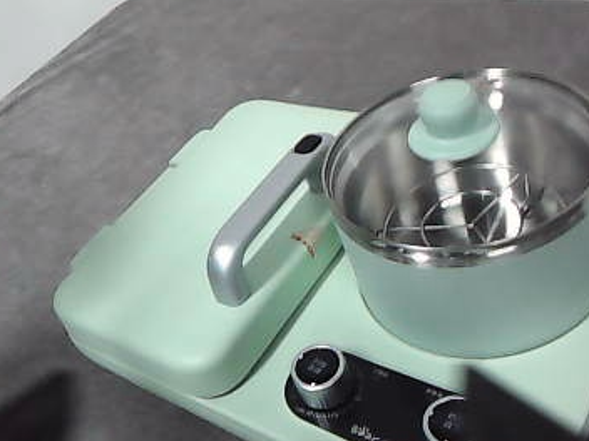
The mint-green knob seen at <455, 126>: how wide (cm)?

approximately 4.4 centimeters

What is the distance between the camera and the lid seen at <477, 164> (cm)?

approximately 42.3 centimeters

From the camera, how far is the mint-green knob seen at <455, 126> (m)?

approximately 0.402 meters

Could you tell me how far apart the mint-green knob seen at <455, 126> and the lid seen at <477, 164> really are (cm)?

approximately 3.3 centimeters

